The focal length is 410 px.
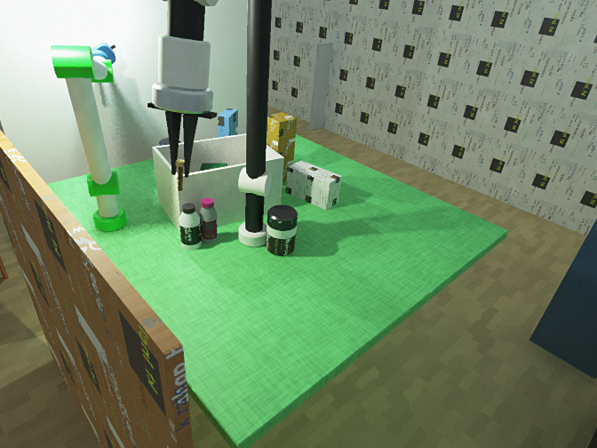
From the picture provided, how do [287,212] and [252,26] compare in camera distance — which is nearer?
[252,26]

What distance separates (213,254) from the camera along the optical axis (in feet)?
3.316

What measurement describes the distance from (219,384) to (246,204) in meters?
0.446

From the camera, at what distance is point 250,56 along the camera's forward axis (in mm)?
816

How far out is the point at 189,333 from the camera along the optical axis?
0.795 meters

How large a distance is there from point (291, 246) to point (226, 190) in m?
0.228

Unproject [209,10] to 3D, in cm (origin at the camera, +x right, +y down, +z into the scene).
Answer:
(-32.5, -77.5, 148.5)

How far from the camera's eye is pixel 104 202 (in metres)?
1.023

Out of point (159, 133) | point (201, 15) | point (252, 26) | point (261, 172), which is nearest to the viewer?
point (201, 15)

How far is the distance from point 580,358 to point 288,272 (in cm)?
144.2

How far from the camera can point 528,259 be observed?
2369mm

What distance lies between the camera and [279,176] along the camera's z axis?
114.7 cm

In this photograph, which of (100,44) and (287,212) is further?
(100,44)

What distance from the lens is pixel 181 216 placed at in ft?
3.217

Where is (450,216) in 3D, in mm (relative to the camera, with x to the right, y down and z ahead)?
(468, -23, 1271)

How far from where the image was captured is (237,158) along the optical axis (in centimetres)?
127.0

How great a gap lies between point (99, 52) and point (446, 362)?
1661 millimetres
